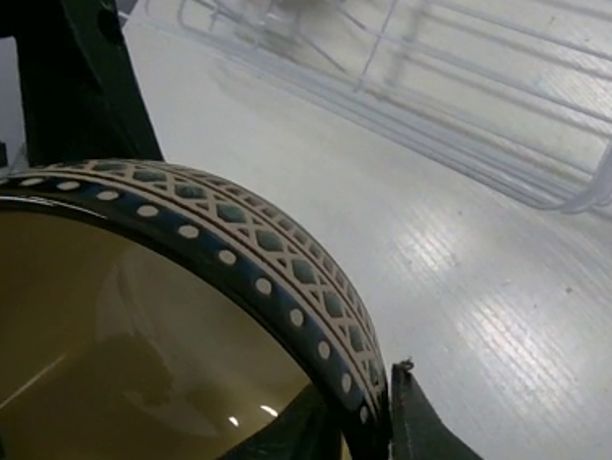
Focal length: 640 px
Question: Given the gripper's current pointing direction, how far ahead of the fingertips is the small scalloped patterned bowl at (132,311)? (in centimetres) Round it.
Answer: 3

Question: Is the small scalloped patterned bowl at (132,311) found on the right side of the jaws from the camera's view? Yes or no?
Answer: no

